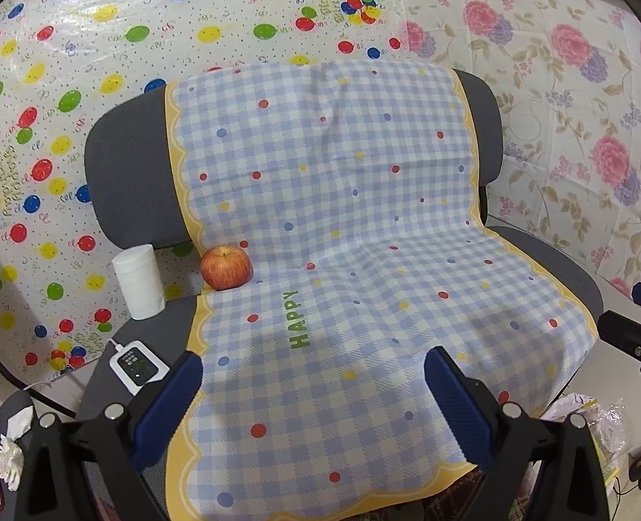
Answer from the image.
> Depth to the apple at <226, 268>, please. No need to be exact.
41 cm
> Is the checked cloth at <336, 253> out past 90 cm from the camera? (yes/no)
No
> From the camera's point of view, which is nearer: the point at <501, 356> or the cloth-covered chair at <538, 253>?
The point at <501, 356>
> Please report the distance between the lens and the point at <293, 100>. No need to be exact.
38 cm
> How far from the camera would you say the point at <353, 78> is? No need to be exact.
41 cm
> Between the apple at <226, 268> and the checked cloth at <336, 253>, how far is it? No need to be exact.
20 cm
> Can you see whether the point at <222, 383> or the point at <268, 195> is farther from the camera?
The point at <268, 195>
> What distance is the point at <203, 178> from the camera at? No need to be exact.
39 cm
